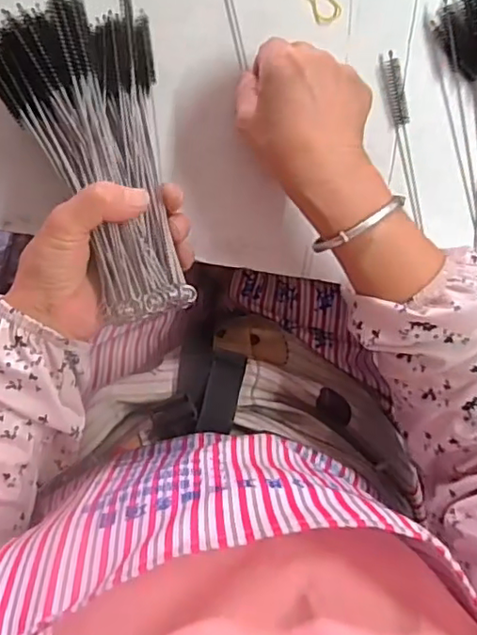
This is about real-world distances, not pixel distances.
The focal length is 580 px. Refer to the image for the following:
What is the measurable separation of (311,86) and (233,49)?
9.5cm

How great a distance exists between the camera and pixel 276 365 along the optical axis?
18.39 inches

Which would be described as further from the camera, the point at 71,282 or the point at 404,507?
the point at 404,507

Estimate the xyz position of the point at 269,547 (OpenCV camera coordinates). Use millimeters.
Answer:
(11, 96, 264)

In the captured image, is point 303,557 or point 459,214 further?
point 459,214

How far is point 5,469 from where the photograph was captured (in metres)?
0.34

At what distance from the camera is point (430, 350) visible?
1.120 ft

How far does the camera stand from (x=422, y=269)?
346mm

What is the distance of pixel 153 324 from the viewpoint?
0.48 m

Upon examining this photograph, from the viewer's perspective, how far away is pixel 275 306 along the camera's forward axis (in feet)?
1.63

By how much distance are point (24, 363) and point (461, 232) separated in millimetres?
323

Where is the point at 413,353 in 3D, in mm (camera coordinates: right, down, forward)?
(97, 18, 347)

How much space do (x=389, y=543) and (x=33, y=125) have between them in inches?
11.51

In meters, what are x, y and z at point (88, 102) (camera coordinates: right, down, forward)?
(-0.090, -0.130, 0.330)

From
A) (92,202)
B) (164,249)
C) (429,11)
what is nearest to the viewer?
(92,202)

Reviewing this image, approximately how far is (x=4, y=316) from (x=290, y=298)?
241 mm

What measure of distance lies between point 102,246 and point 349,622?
218 millimetres

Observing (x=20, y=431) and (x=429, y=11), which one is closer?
(x=20, y=431)

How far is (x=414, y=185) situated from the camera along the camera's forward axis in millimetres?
434

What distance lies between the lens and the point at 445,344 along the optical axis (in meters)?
0.34

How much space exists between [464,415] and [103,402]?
228mm

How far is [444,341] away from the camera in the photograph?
341 mm

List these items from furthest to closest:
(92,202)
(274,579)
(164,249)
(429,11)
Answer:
(429,11) > (164,249) > (92,202) > (274,579)
